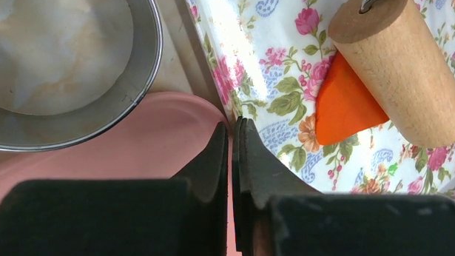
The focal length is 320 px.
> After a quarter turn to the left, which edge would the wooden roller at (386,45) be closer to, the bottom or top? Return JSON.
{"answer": "top"}
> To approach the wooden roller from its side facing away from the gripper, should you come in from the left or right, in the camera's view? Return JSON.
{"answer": "right"}
